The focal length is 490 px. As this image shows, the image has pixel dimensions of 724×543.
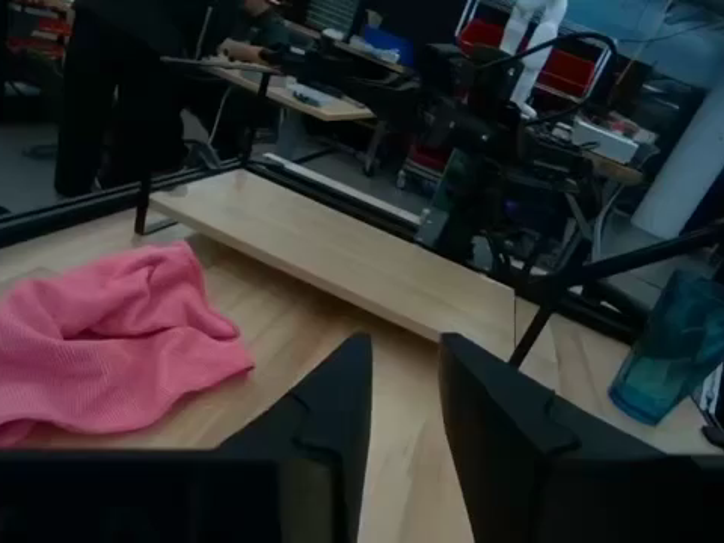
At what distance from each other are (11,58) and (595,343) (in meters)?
3.13

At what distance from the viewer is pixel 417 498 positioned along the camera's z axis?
331 millimetres

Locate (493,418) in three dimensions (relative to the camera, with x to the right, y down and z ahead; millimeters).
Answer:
(21, 23, 77)

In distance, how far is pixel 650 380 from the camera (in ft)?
1.71

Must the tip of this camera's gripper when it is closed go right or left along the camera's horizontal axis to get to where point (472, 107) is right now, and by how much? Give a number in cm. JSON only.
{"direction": "right", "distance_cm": 12.7}

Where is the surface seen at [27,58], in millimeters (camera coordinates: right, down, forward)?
(-1798, -1148, 2636)

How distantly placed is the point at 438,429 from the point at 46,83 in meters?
3.22

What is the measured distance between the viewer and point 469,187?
69.5 cm

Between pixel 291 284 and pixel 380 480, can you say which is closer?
pixel 380 480

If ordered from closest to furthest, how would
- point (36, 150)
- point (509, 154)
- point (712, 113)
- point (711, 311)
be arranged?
point (711, 311) < point (509, 154) < point (36, 150) < point (712, 113)

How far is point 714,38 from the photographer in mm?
3586

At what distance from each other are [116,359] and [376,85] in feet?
1.36

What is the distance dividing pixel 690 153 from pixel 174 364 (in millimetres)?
4467

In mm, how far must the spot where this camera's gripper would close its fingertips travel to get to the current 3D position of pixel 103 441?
255

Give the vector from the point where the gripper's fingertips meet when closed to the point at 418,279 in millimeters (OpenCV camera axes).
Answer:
(52, -11, 437)

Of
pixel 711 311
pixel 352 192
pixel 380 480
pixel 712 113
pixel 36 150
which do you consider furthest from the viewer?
pixel 712 113

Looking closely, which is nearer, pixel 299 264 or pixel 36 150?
pixel 299 264

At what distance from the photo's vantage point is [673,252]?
0.67 metres

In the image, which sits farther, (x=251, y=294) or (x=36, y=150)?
(x=36, y=150)

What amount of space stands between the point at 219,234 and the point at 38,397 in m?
0.24

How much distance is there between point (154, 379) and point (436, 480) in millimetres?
210

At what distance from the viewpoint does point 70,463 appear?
3.5 centimetres

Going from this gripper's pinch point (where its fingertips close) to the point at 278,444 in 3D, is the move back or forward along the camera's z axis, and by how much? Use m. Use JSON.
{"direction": "back", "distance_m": 0.049}

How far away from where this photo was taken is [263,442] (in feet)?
0.20

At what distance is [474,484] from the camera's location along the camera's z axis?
0.291ft

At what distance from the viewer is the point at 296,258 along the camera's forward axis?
0.49 m

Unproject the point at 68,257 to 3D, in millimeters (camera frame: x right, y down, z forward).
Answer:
(-261, -13, 434)
